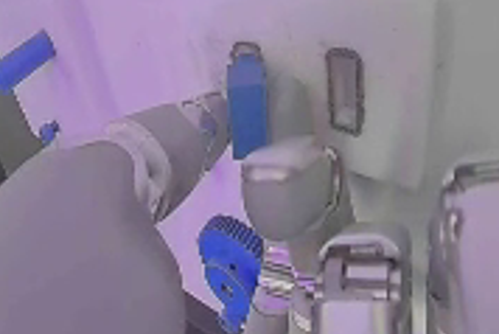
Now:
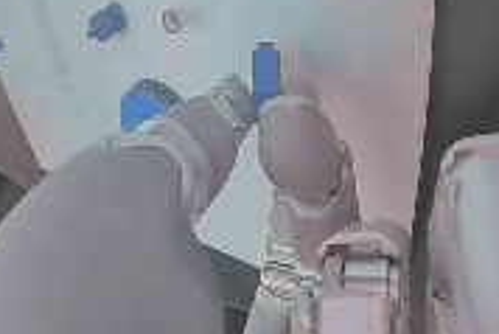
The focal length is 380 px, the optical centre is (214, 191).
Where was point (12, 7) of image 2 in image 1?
[77, 107]
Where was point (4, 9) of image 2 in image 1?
[66, 105]
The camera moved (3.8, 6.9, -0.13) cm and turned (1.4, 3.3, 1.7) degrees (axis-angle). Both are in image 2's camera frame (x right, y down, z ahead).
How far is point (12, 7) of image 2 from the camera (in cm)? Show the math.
Same point in image 1: (77, 107)
Lens distortion: too large to triangulate
Depth by eye: about 23.7 cm
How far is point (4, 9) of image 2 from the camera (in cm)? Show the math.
Same point in image 1: (66, 105)
Lens distortion: too large to triangulate
Depth by eye: about 24.6 cm
